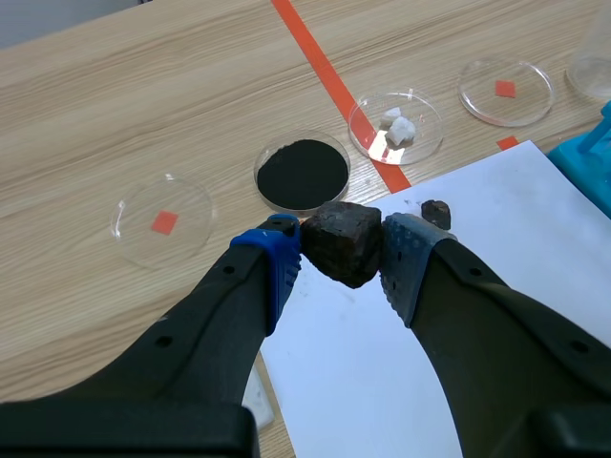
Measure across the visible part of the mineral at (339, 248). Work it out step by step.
Physical span: about 3.2 cm
Endpoints: (336, 280), (345, 203)
Span in the image = sqrt((345 - 336)^2 + (280 - 203)^2) = 78 px
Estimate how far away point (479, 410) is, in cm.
9.2
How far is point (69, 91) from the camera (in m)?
0.419
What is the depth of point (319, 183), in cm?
34.1
